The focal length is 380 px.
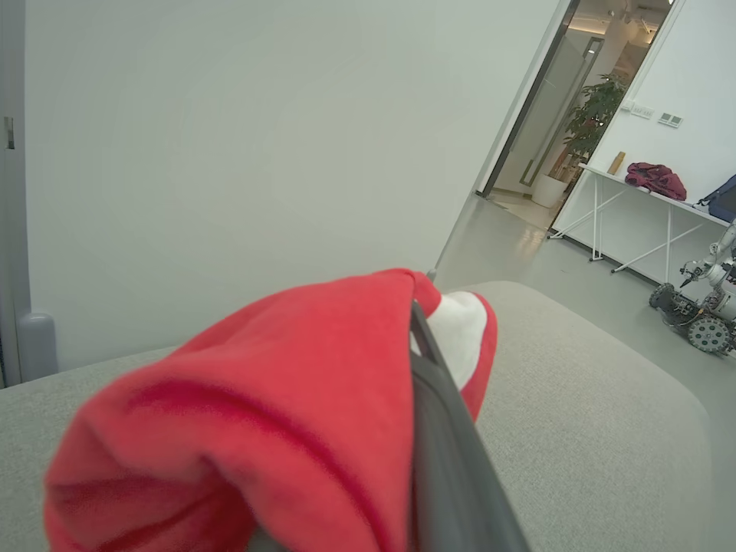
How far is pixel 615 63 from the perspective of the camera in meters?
3.689

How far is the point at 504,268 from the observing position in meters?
2.346

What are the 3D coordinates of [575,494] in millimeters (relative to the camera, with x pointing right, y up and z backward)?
(211, -222, -374)

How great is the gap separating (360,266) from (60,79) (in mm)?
650

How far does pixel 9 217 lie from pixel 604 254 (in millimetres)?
3776

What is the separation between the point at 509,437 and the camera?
1.344 ft

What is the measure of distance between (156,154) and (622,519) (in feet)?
2.289

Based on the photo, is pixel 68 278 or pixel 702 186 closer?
pixel 68 278

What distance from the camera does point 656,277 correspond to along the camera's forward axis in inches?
117.46

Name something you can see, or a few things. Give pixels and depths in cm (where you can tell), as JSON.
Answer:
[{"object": "wall", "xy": [226, 153], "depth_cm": 57.1}, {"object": "seat", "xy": [609, 430], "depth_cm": 49.9}, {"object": "red garment", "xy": [280, 398]}]

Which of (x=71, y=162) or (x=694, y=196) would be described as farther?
(x=694, y=196)

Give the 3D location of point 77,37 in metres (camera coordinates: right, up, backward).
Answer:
(-0.314, 0.259, -0.394)

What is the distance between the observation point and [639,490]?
1.370 feet

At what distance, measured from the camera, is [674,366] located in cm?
191.2

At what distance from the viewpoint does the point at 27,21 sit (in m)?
0.364

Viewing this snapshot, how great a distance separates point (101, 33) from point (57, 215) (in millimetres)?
228

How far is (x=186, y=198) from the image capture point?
56.8 cm

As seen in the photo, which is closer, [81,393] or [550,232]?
[81,393]
